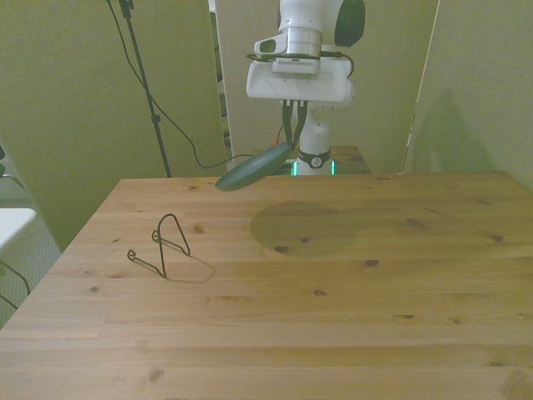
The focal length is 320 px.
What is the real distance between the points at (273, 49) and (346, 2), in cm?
18.5
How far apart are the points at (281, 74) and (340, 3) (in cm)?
19.0
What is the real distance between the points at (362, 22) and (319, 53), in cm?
13.2
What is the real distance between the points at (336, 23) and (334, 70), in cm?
11.7
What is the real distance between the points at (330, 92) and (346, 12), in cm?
17.0
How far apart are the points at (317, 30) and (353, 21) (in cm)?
10.3
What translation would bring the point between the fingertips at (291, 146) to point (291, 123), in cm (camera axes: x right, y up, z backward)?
-0.2, 4.3, 2.0
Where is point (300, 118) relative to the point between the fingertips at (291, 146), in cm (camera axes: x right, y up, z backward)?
1.7, 5.2, 2.5
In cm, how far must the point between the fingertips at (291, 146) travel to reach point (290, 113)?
6.7
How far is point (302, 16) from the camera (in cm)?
58.9
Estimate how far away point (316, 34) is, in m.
0.60
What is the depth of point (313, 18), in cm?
59.4
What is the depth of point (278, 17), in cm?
66.5
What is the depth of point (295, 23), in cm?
59.1
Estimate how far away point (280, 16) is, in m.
0.66
